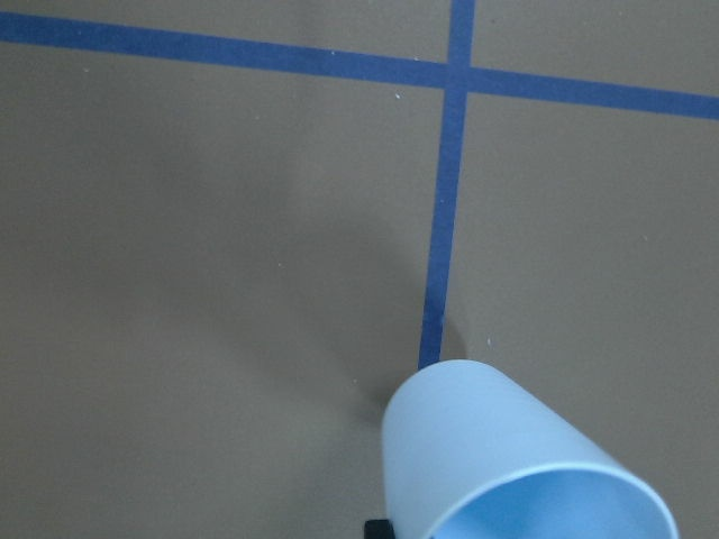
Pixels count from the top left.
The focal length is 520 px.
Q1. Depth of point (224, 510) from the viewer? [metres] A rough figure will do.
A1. 0.23

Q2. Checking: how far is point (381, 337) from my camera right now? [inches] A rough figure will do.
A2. 9

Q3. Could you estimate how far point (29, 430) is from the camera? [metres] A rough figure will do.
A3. 0.21

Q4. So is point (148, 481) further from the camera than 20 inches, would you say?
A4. no

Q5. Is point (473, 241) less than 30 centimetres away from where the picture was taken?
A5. yes

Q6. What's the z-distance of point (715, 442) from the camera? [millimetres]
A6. 272

